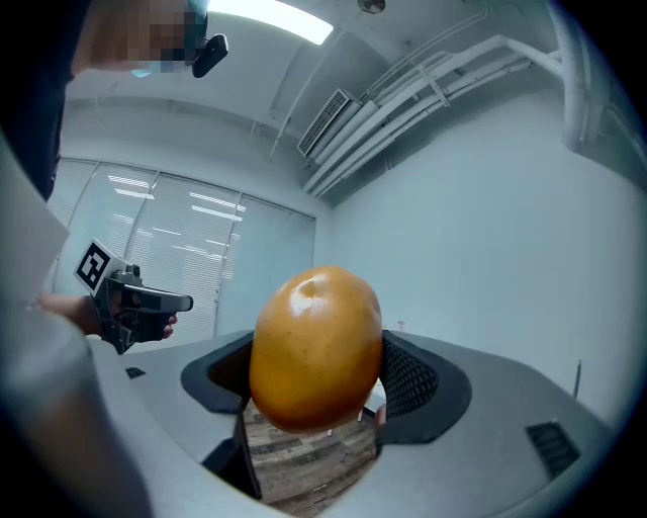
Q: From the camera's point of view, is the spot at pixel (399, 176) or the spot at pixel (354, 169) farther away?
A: spot at pixel (354, 169)
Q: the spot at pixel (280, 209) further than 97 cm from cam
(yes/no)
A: Yes
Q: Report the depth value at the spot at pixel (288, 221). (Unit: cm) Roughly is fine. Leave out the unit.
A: 210
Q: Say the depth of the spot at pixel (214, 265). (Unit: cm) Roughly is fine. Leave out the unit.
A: 148
